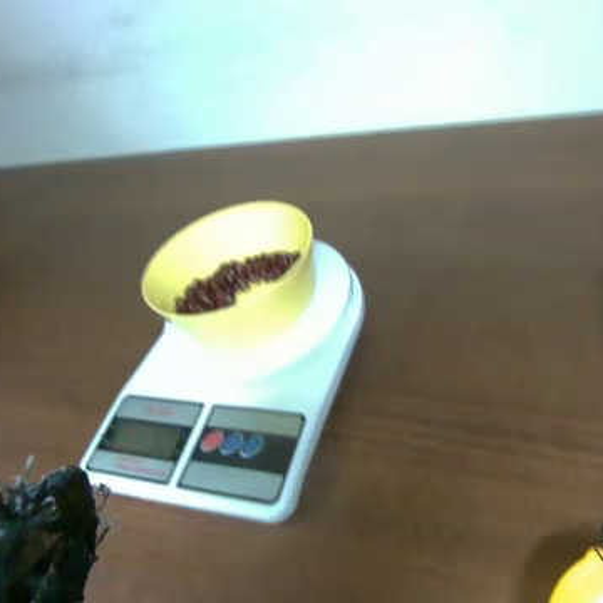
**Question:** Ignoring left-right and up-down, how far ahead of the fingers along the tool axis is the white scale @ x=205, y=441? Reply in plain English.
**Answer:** Looking down the gripper's axis, the fingertips are behind the white scale @ x=205, y=441 by 197mm.

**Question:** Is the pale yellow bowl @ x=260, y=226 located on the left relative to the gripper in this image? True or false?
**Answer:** true

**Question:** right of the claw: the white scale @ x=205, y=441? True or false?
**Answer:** false

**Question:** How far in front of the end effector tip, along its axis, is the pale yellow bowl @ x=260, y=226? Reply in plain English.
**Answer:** The along-axis distance from the fingertips to the pale yellow bowl @ x=260, y=226 works out to 325mm.

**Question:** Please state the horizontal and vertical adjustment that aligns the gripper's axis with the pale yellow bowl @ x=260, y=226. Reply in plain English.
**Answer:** In the gripper's frame, pointing the fingers straight at the pale yellow bowl @ x=260, y=226 calls for a shift of 77mm to the left and 49mm down.

